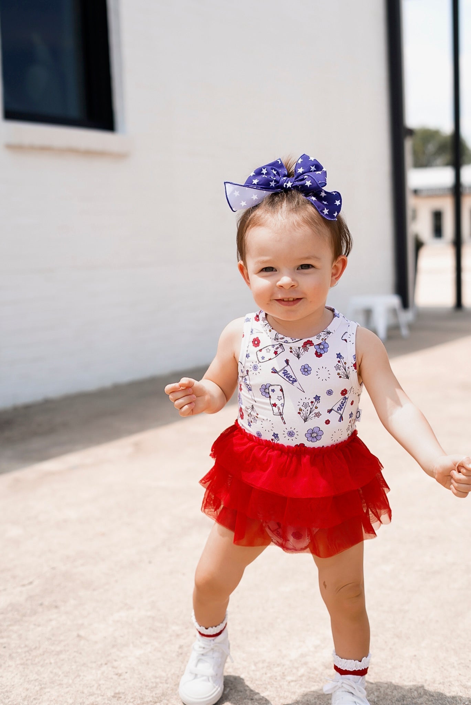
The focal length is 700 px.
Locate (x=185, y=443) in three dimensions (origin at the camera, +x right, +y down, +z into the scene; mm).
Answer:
(-288, 523, 4023)

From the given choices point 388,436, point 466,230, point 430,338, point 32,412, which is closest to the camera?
point 388,436

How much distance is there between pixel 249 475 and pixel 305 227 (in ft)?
1.97

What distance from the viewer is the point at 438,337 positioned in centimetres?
804

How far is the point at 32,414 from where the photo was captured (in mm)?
4816

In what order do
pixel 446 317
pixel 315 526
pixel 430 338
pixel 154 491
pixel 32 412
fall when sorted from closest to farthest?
pixel 315 526 → pixel 154 491 → pixel 32 412 → pixel 430 338 → pixel 446 317

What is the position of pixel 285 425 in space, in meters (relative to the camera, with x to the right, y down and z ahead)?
(0.12, 0.18, 1.69)

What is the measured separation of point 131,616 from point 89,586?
0.85 feet

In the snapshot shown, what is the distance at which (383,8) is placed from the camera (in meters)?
9.15

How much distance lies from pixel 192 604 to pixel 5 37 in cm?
457

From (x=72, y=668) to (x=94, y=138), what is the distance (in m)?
4.34

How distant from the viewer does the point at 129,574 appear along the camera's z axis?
2445mm

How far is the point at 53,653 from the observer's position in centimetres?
199

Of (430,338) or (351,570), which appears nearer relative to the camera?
(351,570)

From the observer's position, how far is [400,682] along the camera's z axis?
5.96ft

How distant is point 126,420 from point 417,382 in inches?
93.1

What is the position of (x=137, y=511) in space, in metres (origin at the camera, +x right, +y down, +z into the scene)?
(-0.42, 0.69, 3.02)

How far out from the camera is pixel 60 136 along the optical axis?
203 inches

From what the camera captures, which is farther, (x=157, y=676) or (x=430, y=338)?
(x=430, y=338)

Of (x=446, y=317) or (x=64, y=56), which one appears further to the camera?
(x=446, y=317)

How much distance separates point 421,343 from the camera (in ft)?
25.2

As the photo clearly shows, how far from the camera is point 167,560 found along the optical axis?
2.54 metres

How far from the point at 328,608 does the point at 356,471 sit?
0.34m
